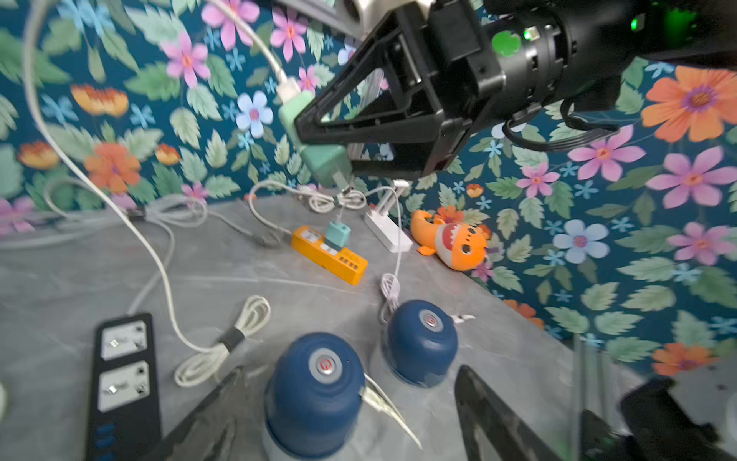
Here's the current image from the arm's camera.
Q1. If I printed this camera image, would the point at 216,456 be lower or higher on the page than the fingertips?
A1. In the camera image, the point at 216,456 appears lower than the fingertips.

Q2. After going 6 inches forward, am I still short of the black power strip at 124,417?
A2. Nope

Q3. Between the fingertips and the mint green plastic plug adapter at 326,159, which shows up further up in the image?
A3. In the image, the mint green plastic plug adapter at 326,159 appears further up.

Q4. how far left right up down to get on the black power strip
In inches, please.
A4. It needs 7.8 inches to the left and 5.6 inches down.

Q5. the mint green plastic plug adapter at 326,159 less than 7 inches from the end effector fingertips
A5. Yep

